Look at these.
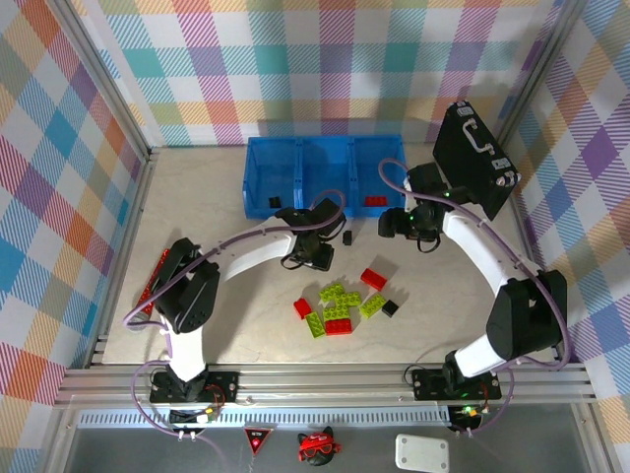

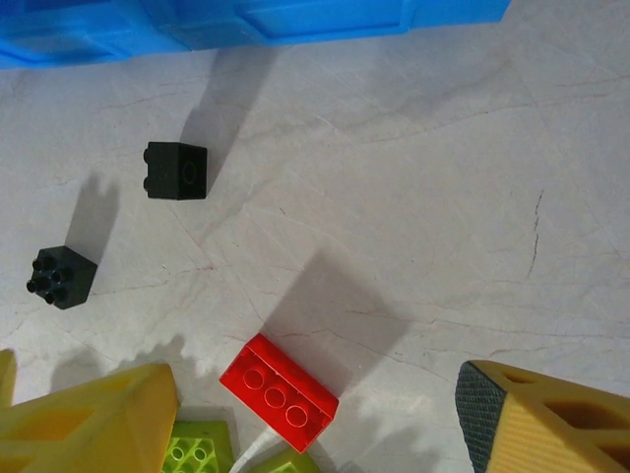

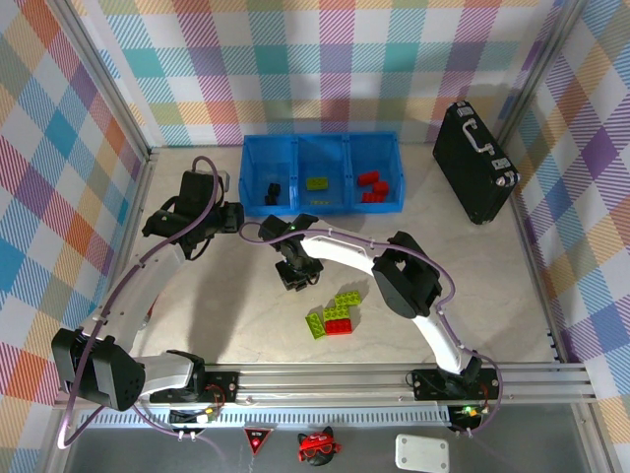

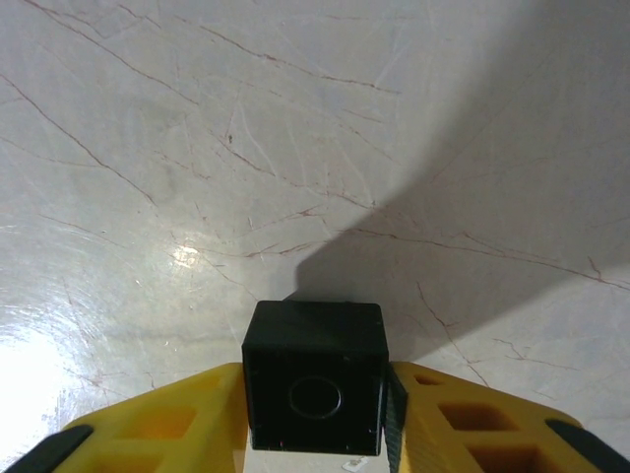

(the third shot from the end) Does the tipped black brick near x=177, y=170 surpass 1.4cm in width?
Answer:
yes
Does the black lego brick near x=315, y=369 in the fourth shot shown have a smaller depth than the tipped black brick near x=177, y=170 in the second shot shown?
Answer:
yes
